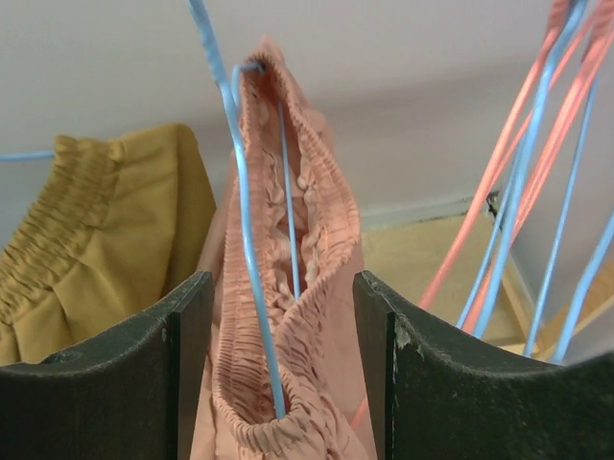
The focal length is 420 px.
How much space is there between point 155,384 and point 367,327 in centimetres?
6.4

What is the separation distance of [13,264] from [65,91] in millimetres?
266

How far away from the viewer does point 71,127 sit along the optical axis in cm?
48.2

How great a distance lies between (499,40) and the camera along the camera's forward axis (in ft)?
1.520

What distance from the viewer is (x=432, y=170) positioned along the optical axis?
632mm

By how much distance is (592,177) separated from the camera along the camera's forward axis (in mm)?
479

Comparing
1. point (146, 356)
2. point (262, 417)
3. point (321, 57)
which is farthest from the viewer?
point (321, 57)

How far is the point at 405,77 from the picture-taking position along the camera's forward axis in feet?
1.597

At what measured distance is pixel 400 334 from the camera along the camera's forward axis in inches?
3.57

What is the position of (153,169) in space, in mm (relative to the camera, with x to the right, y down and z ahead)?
(-103, -41, 276)

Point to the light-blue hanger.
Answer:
[243, 192]

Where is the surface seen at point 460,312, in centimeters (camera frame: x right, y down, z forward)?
(21.4, 11.7, 59.0)

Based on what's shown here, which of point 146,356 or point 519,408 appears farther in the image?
point 146,356

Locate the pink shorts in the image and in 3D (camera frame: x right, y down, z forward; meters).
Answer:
(319,239), at (0.008, 0.006, 0.287)

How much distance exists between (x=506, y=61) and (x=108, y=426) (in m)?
0.545

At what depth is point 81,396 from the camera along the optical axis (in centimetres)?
5.2

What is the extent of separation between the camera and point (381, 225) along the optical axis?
0.691 meters

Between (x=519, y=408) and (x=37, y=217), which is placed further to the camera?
(x=37, y=217)

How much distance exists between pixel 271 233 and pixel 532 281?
1.536ft
